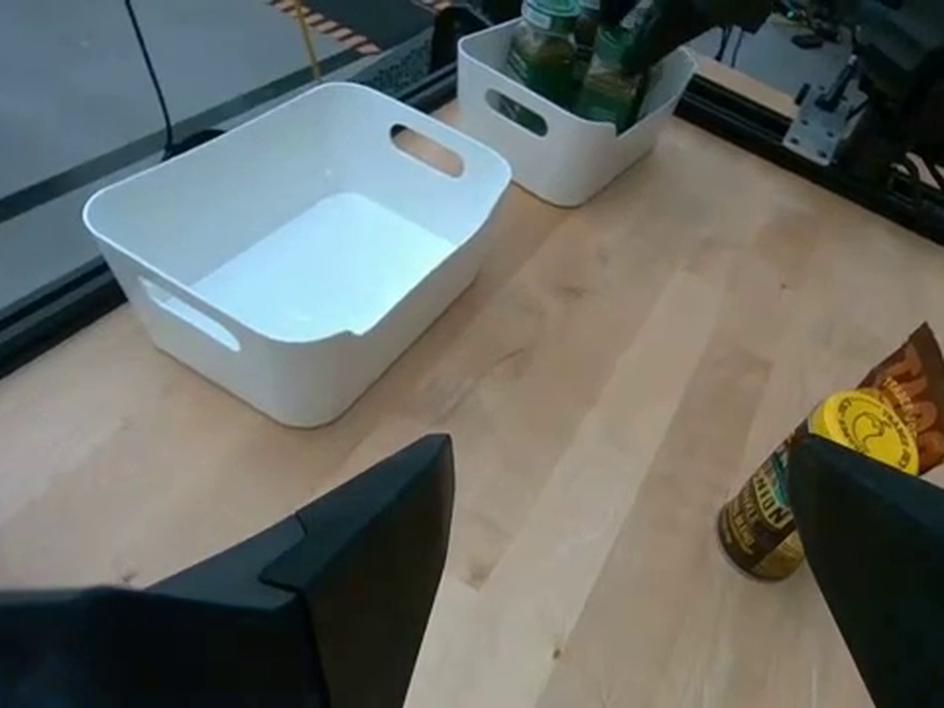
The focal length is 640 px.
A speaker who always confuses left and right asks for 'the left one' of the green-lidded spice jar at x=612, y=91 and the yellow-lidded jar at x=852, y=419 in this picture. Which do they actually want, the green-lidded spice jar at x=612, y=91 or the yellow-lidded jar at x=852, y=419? The yellow-lidded jar
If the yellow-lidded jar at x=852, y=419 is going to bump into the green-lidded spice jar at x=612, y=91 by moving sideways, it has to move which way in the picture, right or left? Left
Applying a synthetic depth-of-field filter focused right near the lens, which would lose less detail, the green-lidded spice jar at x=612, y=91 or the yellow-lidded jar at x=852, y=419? The yellow-lidded jar
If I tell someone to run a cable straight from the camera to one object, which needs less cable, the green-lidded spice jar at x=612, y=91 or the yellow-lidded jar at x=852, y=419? The yellow-lidded jar
